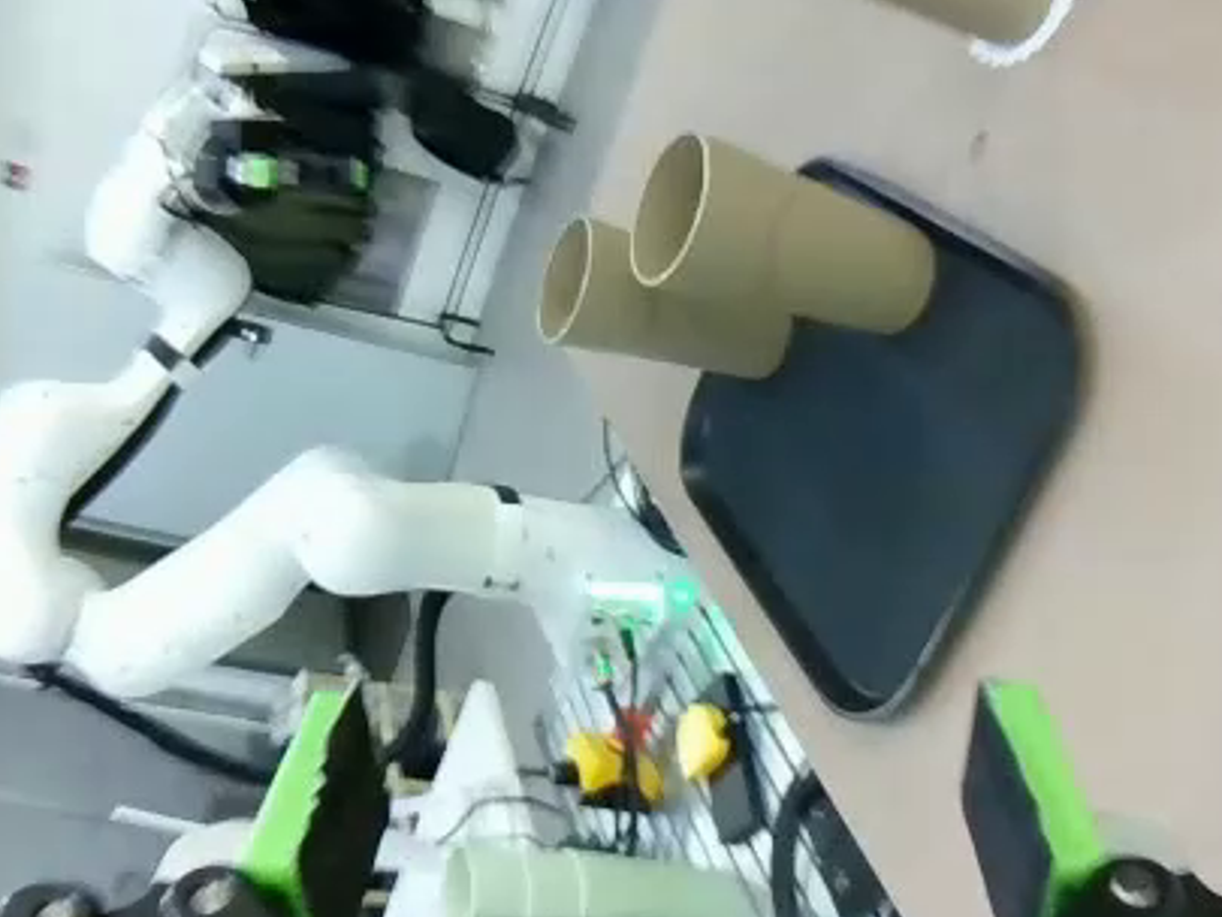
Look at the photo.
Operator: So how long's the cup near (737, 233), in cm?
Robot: 17.0 centimeters.
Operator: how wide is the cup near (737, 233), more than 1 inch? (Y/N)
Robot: Y.
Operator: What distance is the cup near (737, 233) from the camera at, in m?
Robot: 0.541 meters.
